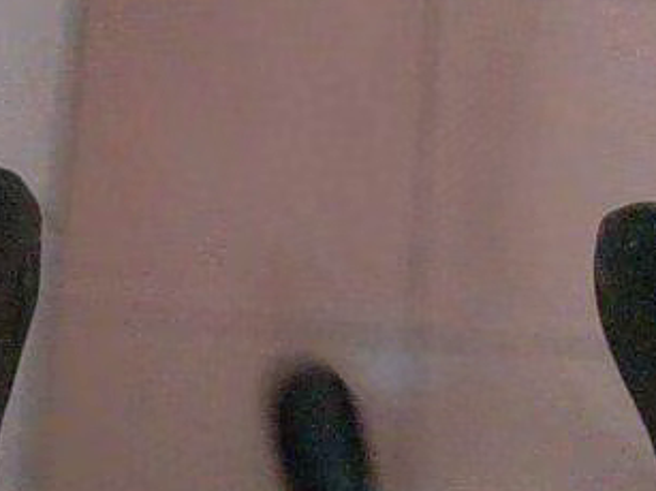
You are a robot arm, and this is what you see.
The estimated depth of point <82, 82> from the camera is 0.673 metres.
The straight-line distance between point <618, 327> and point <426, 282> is 0.578 metres.
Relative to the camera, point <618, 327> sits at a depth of 0.102 metres.
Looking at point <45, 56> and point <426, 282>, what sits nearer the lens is point <45, 56>.
